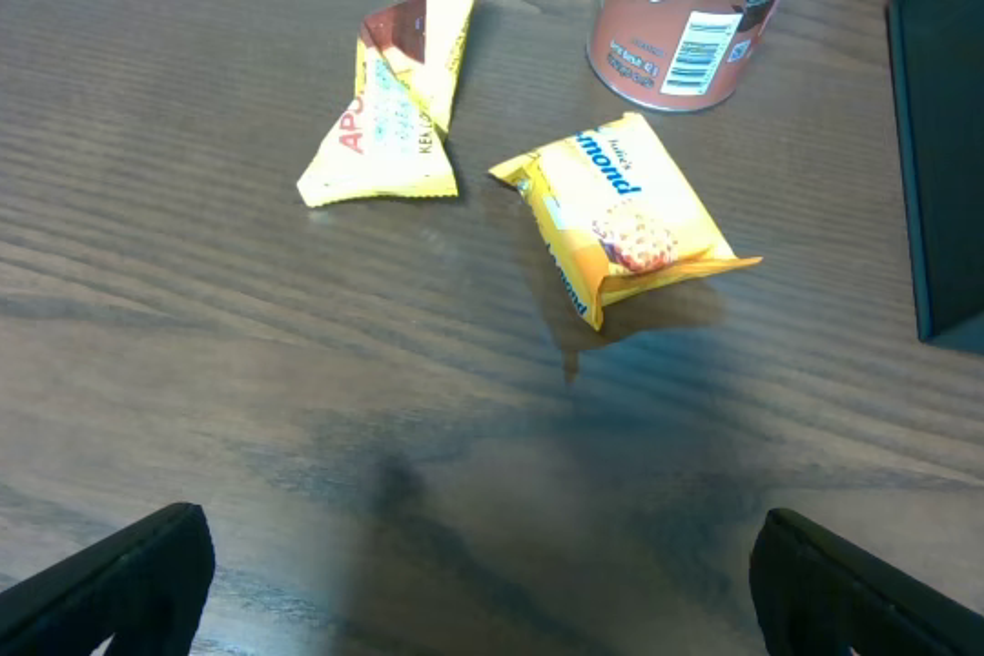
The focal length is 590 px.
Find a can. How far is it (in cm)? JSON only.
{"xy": [676, 44], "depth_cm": 21.4}
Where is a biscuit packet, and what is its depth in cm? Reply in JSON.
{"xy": [624, 215], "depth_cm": 18.9}
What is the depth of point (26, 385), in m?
0.18
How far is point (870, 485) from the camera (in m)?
0.18
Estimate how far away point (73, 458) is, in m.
0.17
